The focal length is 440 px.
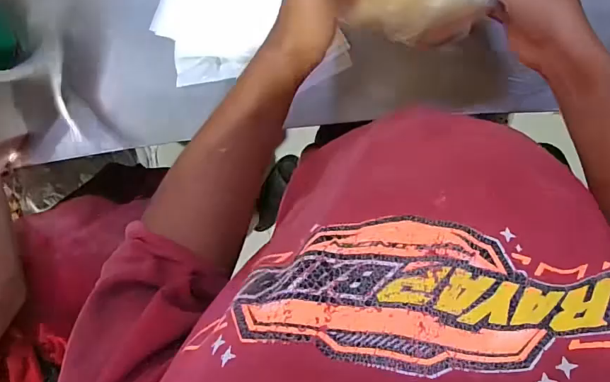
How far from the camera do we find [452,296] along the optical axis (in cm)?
18.9

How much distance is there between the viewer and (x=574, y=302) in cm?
17.5

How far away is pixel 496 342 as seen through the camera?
17.0 centimetres

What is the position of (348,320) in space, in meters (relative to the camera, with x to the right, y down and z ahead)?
(0.018, 0.056, 0.182)

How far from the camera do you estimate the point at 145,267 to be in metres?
0.295

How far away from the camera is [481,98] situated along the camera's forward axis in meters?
0.454

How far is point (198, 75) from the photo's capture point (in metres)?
0.506

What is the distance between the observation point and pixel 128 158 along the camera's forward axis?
57.99 inches

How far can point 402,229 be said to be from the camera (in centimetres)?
22.2

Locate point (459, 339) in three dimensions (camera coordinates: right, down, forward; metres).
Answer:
(0.066, 0.066, 0.175)

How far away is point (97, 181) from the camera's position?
88.5 centimetres
